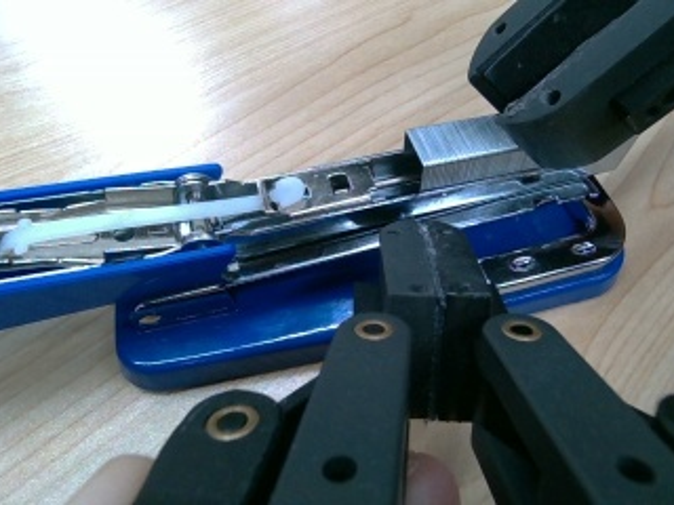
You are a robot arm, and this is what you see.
<question>what depth is the point at column 249, row 304 at
(Unit: centimetres) Say it as you would aloud.</question>
<answer>eleven centimetres</answer>
<question>the depth at the point at column 449, row 268 (centimetres)? Say it as you would aloud.</question>
<answer>seven centimetres</answer>
<question>Of the point at column 283, row 314 and the point at column 152, row 85, which one is farther from the camera?</question>
<answer>the point at column 152, row 85</answer>
<question>Would you say the point at column 241, row 175 lies more than 30 centimetres from where the camera is? True or false?</question>
<answer>false</answer>
<question>i need the depth for the point at column 563, row 240
(Unit: centimetres) Say it as you would aloud.</question>
<answer>eleven centimetres</answer>
<question>Less than 5 centimetres from the camera: is that where the point at column 15, row 213 is? True or false?</question>
<answer>false</answer>
<question>Checking: how far is the point at column 449, row 268 from the point at column 241, row 175 (centimetres)? Say it as you would aloud.</question>
<answer>ten centimetres</answer>
